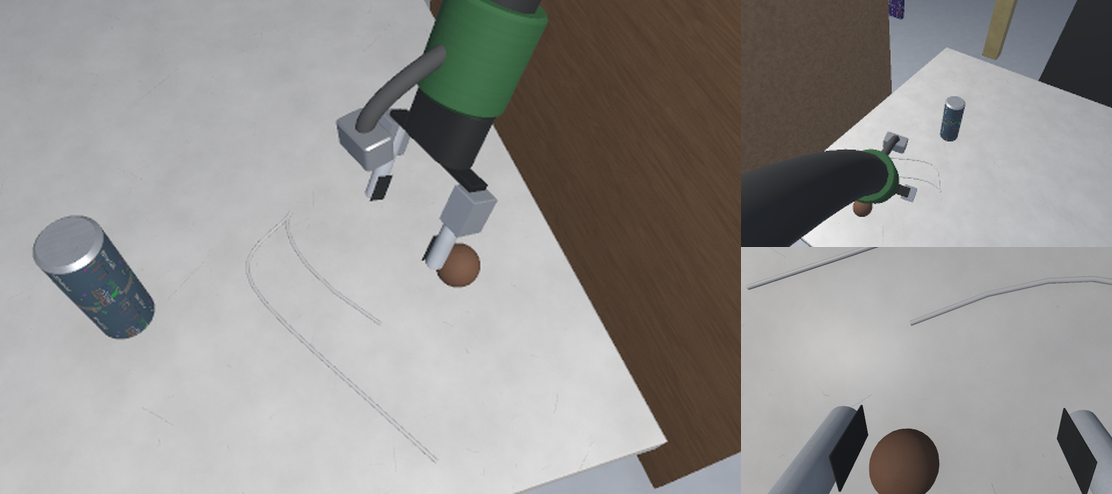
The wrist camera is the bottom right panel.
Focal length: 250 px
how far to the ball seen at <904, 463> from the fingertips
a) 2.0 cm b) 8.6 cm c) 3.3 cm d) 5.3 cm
d) 5.3 cm
